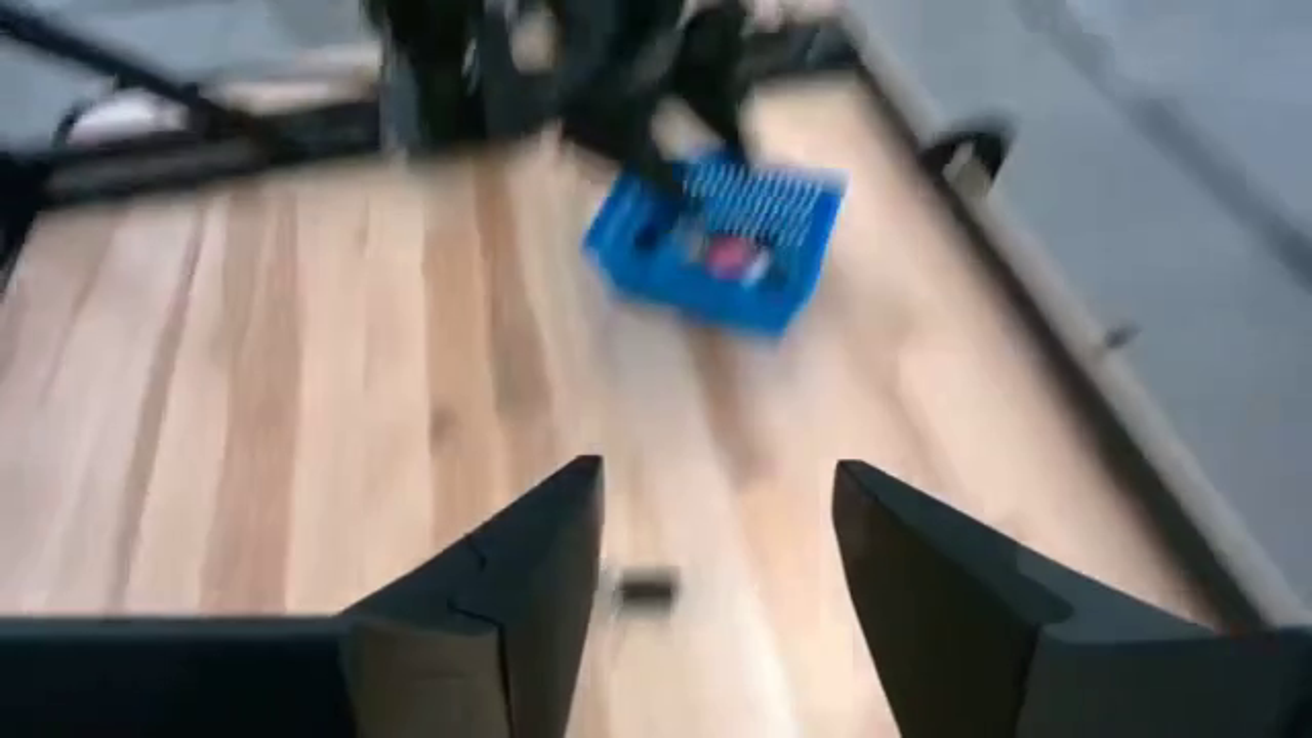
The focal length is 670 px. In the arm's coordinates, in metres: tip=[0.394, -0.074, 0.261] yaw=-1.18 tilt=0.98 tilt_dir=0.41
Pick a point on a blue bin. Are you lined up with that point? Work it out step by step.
Blue bin: pixel (771, 206)
Going straight down, the gripper lands at: (698, 721)
Error right in the picture ≈ 0.064 m
Error up in the picture ≈ 0.326 m
Picture right, in the arm's axes = (cos(yaw), sin(yaw)) = (cos(-1.18), sin(-1.18)) = (0.381, -0.925)
Picture up, in the arm's axes = (-sin(yaw), cos(yaw)) = (0.925, 0.381)
Move = error right × picture right + error up × picture up = 0.064 × (0.381, -0.925) + 0.326 × (0.925, 0.381) = (0.326, 0.065) m
Goal = tip + move = (0.394, -0.074) + (0.326, 0.065) = (0.720, -0.009) m
Length of the move = √(0.326² + 0.065²) = 0.332 m
Lined up (within 0.02 m)? 0.332 ≥ 0.02, so no
